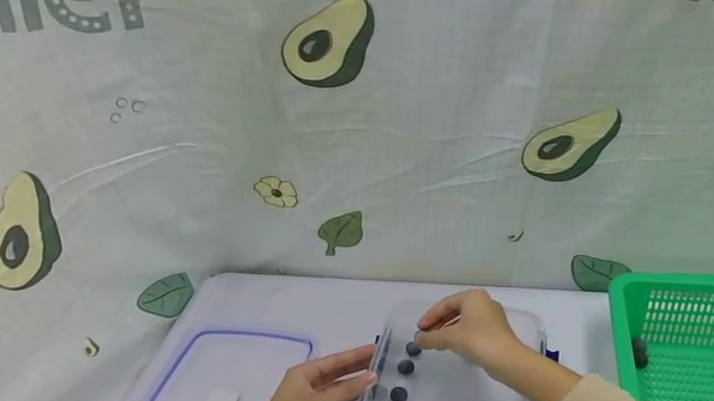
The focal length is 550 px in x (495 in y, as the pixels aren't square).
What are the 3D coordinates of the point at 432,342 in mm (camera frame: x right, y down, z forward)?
(73, 151, 513)

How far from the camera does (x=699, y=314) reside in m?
0.566

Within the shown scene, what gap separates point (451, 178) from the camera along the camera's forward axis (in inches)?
24.04

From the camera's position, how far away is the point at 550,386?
41.2 centimetres

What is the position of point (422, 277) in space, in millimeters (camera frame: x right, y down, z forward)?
(92, 119, 749)

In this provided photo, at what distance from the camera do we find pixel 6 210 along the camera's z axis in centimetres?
50.4

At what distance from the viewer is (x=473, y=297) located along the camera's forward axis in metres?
0.513

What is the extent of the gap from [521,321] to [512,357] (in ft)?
0.435

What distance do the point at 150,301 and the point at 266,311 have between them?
0.138 m

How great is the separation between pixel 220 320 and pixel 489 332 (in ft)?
1.304

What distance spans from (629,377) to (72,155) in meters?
0.573

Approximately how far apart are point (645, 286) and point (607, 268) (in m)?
0.098

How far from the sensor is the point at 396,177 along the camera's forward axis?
2.081 ft

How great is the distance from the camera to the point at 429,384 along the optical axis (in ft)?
2.009

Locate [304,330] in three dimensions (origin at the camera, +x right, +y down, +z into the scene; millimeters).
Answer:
(-64, 182, 696)

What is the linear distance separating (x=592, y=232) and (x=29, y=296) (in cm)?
57.8

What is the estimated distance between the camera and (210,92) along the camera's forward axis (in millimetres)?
585

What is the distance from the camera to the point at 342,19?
539 mm
